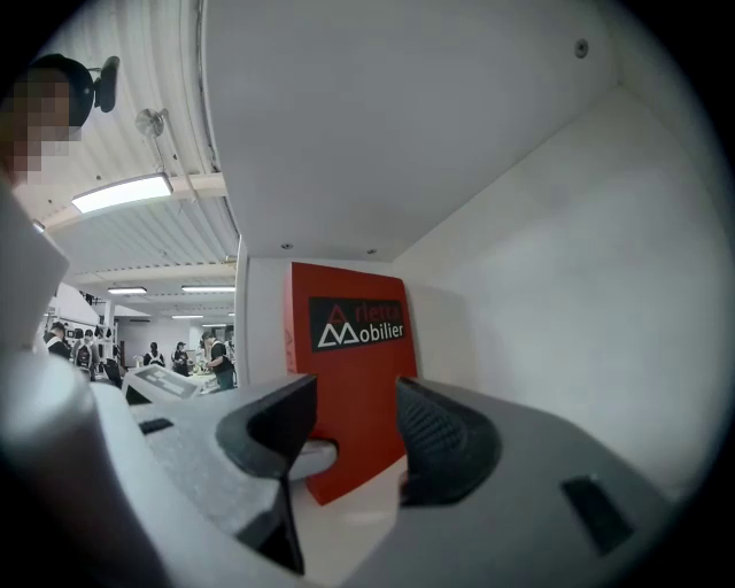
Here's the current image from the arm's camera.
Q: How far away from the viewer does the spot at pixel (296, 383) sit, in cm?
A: About 8.3 cm.
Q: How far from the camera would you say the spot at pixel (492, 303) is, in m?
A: 0.149 m from the camera.
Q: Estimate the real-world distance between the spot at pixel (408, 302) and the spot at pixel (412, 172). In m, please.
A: The distance is about 0.191 m.
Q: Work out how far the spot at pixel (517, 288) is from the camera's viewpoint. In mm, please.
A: It's roughly 125 mm from the lens.
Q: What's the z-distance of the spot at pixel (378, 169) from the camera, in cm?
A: Maybe 12.6 cm.
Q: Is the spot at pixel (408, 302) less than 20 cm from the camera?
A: no
